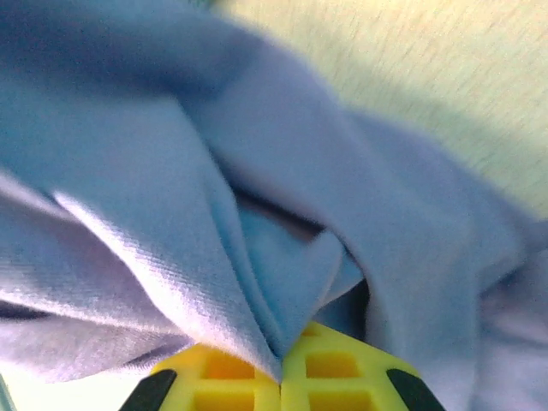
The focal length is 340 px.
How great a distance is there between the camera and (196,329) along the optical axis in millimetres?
60

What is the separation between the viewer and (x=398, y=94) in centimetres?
31.7

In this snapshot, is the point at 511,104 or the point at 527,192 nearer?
the point at 527,192

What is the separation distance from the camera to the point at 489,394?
0.651 feet

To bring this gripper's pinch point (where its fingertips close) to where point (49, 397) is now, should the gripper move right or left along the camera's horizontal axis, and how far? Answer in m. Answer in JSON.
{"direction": "left", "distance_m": 0.220}

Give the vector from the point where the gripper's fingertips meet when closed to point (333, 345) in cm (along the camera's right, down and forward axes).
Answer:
(1.1, -0.5, -2.1)

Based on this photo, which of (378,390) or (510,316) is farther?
(510,316)

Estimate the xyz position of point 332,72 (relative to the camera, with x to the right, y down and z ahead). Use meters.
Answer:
(0.061, -0.145, 0.354)

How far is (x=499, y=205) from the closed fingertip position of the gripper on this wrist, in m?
0.214

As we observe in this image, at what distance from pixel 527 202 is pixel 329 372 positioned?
0.251 metres

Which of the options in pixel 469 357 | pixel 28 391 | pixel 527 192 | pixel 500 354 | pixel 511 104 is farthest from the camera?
pixel 28 391

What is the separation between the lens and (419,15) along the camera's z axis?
34.3 centimetres

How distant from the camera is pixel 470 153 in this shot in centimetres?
27.4

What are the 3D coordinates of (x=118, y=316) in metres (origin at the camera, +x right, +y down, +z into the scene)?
(-0.031, 0.021, 0.065)

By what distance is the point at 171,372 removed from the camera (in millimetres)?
63

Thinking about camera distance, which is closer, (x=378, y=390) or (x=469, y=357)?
(x=378, y=390)

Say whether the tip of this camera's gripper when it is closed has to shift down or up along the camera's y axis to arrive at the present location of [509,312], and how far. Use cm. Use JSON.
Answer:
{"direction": "down", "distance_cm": 3.1}

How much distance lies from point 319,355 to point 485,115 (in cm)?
29.2

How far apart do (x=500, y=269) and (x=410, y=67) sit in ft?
0.683

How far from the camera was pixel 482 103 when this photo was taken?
28.7 centimetres

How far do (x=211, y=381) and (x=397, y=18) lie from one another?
398 millimetres

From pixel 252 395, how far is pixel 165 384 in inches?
0.62

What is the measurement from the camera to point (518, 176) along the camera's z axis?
0.255m

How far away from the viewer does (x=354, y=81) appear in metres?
0.340

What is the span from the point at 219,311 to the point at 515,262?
23.1 centimetres

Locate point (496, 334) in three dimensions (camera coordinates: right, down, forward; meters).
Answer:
(0.139, 0.079, 0.209)

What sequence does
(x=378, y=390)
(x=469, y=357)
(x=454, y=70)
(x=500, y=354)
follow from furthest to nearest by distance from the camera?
(x=454, y=70), (x=500, y=354), (x=469, y=357), (x=378, y=390)
